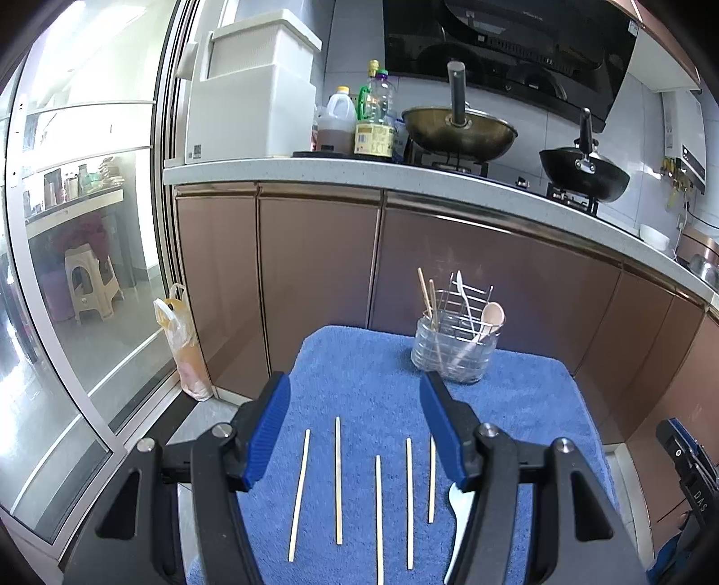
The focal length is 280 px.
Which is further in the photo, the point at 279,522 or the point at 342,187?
the point at 342,187

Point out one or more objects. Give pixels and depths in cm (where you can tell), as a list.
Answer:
- clear utensil holder (453, 347)
- blue towel (360, 373): 47.0 cm

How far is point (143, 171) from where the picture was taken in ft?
2.009

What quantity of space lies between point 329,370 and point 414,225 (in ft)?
0.980

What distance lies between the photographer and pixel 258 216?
1.740ft

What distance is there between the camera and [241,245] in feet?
1.871

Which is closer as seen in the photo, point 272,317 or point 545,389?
point 545,389

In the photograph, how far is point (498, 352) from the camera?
536 millimetres

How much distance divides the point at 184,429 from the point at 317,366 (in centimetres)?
68.3

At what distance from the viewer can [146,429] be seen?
0.698 meters

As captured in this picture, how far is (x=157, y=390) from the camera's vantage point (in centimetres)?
81.8

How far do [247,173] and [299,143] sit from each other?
0.166m

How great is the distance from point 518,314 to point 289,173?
538 millimetres

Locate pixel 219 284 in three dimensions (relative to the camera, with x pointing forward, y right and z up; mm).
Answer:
(634, -345, 47)

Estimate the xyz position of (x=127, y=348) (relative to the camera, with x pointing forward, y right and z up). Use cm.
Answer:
(69.1, -77.7, -15.7)

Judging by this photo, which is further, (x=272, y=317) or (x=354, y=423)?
(x=272, y=317)

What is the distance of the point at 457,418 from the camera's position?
0.272ft

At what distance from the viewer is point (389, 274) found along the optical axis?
0.530 metres
